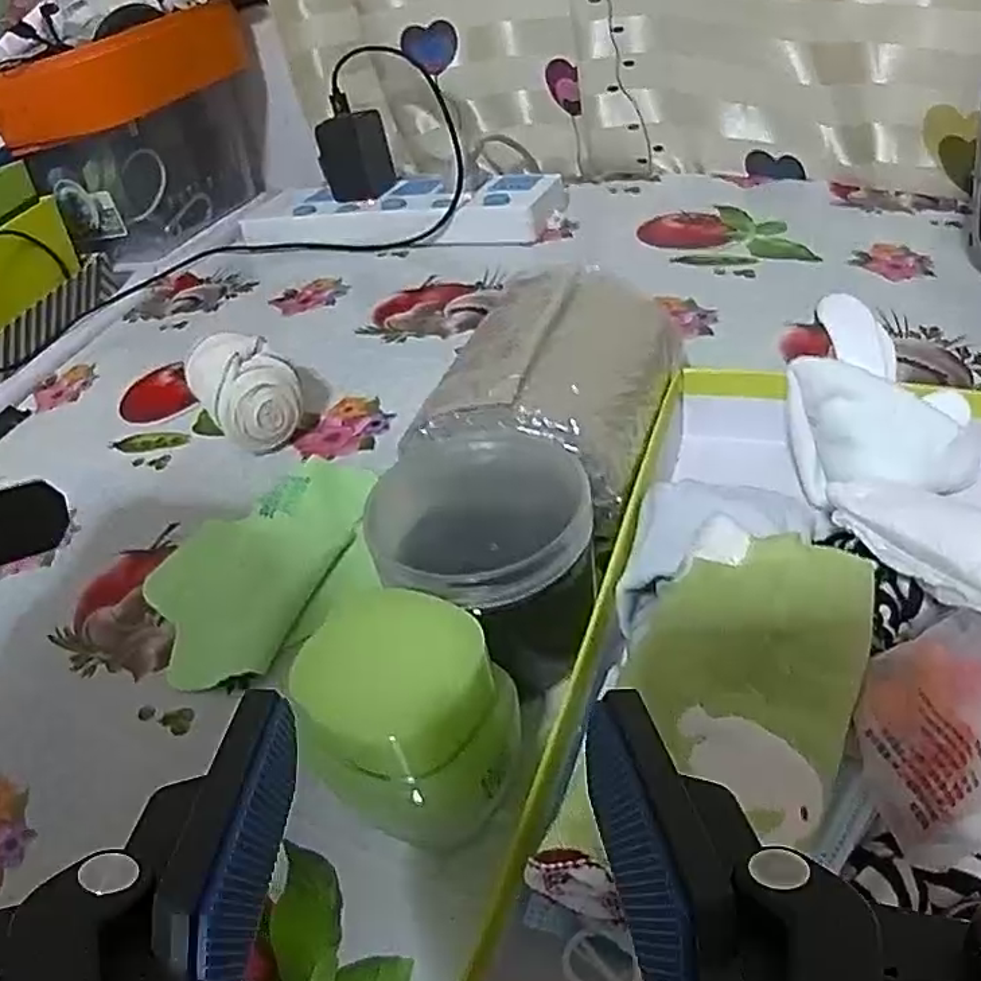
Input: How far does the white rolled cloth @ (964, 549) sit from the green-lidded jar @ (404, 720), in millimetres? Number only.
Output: 160
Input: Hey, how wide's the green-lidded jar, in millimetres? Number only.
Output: 68
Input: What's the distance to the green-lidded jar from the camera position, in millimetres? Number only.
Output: 193
